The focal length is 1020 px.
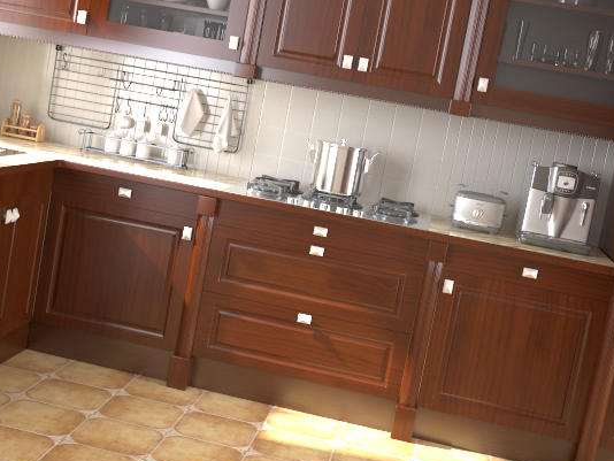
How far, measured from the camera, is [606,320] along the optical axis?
3.77 meters

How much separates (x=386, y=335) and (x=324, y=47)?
3.74ft

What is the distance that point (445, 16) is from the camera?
3884 millimetres

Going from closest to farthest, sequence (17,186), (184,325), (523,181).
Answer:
(17,186), (184,325), (523,181)

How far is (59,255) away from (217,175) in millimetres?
789

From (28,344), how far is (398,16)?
6.57 ft

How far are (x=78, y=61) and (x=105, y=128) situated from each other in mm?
329

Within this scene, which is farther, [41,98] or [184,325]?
[41,98]

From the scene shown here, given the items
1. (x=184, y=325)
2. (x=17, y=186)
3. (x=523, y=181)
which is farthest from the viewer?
(x=523, y=181)

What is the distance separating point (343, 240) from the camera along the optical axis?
391 cm

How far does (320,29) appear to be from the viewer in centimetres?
395

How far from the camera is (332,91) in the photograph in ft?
13.1

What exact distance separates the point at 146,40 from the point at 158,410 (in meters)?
1.46

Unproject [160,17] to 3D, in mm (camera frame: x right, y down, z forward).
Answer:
(-589, -855, 4033)

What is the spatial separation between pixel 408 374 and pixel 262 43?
4.61 feet

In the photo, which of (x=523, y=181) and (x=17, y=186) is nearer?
(x=17, y=186)

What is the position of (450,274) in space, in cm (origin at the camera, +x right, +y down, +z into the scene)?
(54, 16, 387)

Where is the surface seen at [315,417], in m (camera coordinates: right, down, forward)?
(0.03, 0.73, 4.01)

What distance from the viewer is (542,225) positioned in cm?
402

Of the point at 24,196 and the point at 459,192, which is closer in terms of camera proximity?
the point at 24,196

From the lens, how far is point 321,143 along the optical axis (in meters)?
4.11

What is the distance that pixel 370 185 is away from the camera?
14.6 ft

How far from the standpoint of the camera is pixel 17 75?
4.62m
